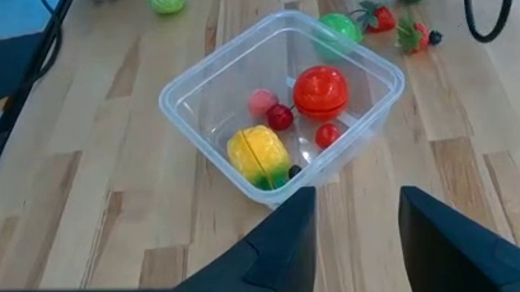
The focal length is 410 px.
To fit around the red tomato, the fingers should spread 2.1 inches.
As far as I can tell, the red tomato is 15.4 inches from the camera.
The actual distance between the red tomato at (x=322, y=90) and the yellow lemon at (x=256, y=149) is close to 3.4 inches.
